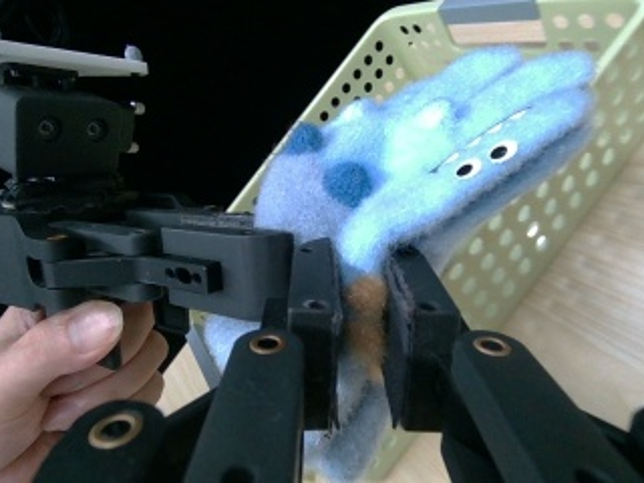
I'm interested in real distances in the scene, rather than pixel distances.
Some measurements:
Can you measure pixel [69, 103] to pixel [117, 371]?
11.2 cm
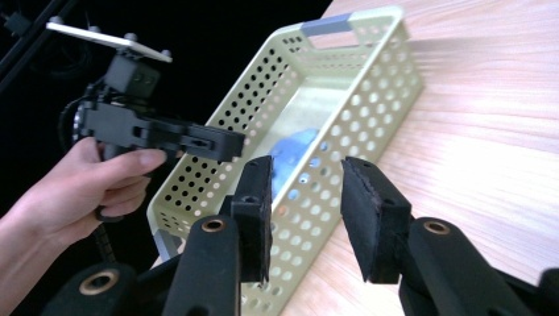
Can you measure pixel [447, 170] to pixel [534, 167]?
5.1 cm
